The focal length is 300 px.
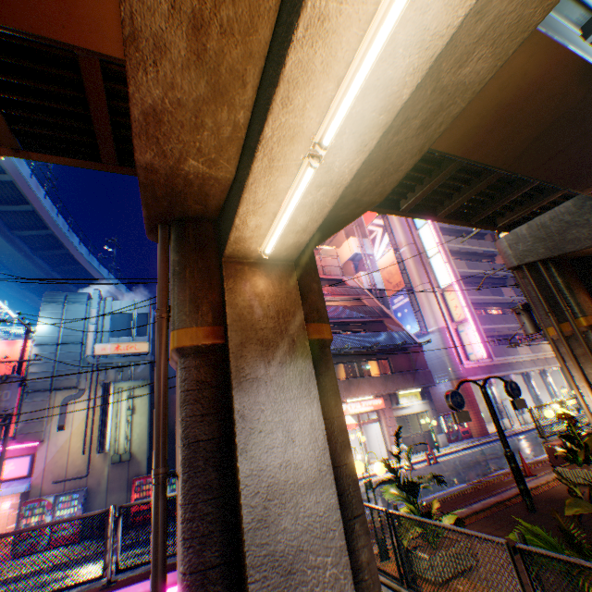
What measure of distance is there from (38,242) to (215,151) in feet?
121

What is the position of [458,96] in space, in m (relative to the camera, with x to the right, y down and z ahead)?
(2.27, -2.79, 4.14)

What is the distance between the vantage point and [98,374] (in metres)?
17.0

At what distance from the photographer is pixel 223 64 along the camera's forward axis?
332 centimetres

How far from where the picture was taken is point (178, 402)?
4988 millimetres

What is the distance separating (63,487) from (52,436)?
255cm

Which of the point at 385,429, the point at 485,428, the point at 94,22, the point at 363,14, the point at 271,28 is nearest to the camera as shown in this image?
the point at 363,14

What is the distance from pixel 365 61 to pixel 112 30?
3.09 metres

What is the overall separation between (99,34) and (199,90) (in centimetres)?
140

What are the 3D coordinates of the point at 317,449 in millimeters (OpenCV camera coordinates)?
(359, 2525, 4883)

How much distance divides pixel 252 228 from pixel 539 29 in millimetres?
5143

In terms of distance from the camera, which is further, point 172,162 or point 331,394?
point 331,394

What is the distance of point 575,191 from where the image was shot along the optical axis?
9.15 m

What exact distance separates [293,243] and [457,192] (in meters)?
7.57

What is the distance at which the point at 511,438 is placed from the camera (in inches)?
830

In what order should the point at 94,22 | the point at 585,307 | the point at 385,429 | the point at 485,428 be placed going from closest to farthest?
the point at 94,22
the point at 585,307
the point at 385,429
the point at 485,428

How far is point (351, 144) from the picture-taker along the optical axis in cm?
384

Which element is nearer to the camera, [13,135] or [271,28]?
[271,28]

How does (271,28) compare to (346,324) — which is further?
(346,324)

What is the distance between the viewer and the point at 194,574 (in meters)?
4.00

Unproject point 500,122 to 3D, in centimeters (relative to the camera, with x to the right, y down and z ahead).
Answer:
(395, -334, 571)

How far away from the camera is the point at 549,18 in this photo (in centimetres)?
538

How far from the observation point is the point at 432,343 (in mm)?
27062
